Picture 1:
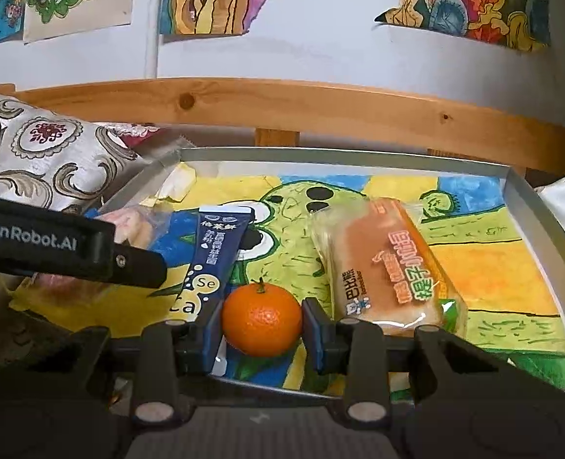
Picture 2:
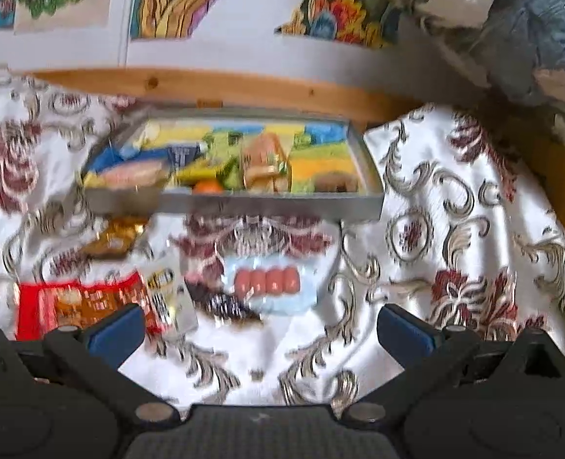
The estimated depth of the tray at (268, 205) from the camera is 38.7 centimeters.
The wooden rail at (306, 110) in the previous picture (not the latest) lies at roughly 36.2 centimeters from the camera.
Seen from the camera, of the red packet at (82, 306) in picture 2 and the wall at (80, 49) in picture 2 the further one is the wall.
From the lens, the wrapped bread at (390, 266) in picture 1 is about 15.6 centimeters away.
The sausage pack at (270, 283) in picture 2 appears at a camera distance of 33.8 centimeters.
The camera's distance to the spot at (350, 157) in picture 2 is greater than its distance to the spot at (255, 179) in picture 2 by 14.4 centimeters.
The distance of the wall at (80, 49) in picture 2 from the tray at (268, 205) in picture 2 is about 56.9 centimeters.
